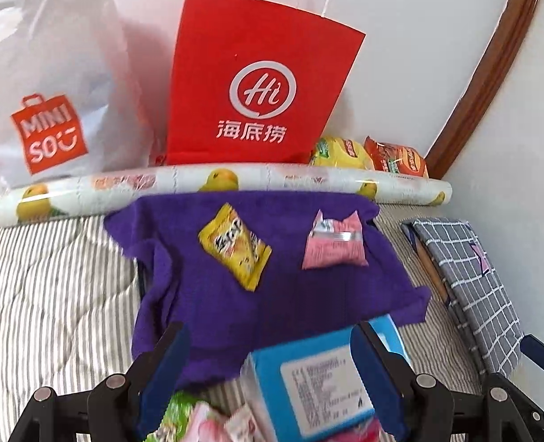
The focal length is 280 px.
Question: Which has the lower depth value, the red paper bag at pixel (257, 82) or the striped bedding at pixel (52, 283)?
Answer: the striped bedding

Question: If you stretched a string from the duck-print roll at pixel (207, 187) straight to the purple towel at pixel (275, 301), how long would it be?
Answer: roughly 16.2 centimetres

Question: Please determine how far apart the blue box at pixel (311, 395) and the yellow snack packet at pixel (234, 248) are.
Answer: roughly 16.5 centimetres

Question: Tell me the distance from the viewpoint to the blue box at pixel (311, 395).
Answer: roughly 18.2 centimetres

Question: Between the pink snack packet at pixel (336, 244) and the surface at (124, 77), how far is it?
Answer: roughly 33.0 centimetres

Question: I want to know how far the duck-print roll at pixel (207, 187) is from the camera.
Answer: roughly 33.8 centimetres

Question: which is deeper the purple towel at pixel (275, 301) or the pink snack packet at pixel (336, 244)
Answer: the pink snack packet

Question: distance camera the yellow snack packet at pixel (234, 248)
Answer: roughly 28.6 centimetres

